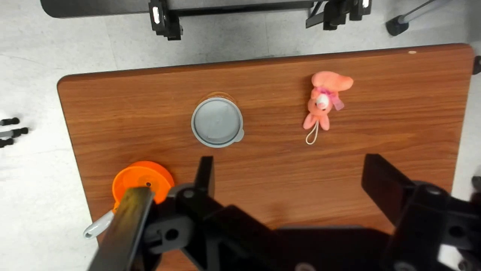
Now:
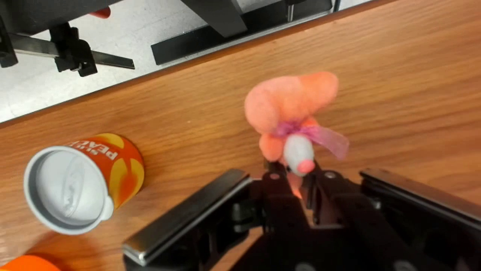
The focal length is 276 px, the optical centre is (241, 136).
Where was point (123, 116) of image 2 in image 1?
[234, 83]
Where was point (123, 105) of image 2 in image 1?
[236, 77]
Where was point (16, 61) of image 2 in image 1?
[165, 33]
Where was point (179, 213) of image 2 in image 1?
on the gripper
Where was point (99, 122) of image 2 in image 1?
[217, 84]
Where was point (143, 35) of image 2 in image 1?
out of view
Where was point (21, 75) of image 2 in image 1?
out of view
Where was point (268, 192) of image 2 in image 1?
on the gripper
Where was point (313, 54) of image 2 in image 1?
[346, 71]
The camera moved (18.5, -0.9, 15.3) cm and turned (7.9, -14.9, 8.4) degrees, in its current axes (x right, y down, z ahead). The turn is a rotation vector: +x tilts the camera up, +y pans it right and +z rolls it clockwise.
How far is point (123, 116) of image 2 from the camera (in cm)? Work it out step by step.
In image 1: (234, 83)
Lens distortion: small
Without the rotation = (234, 83) rotated by (-7.9, 14.9, -8.4) degrees = (301, 117)
Parallax in x = 301 - 123 = 178 px
Pixels from centre = 301 - 241 = 60 px
Depth = (focal length * move right - pixels from centre * move ahead) / parallax = (276 * 18.5 - 60 * 15.3) / 178 = (5106 - 918) / 178 = 4188 / 178 = 23.5 cm
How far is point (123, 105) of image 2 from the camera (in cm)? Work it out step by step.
In image 1: (236, 77)
Lens distortion: small
Without the rotation = (236, 77) rotated by (-7.9, 14.9, -8.4) degrees = (302, 111)
Parallax in x = 302 - 123 = 179 px
Pixels from centre = 302 - 241 = 61 px
Depth = (focal length * move right - pixels from centre * move ahead) / parallax = (276 * 18.5 - 61 * 15.3) / 179 = (5106 - 933.3) / 179 = 4172.7 / 179 = 23.3 cm
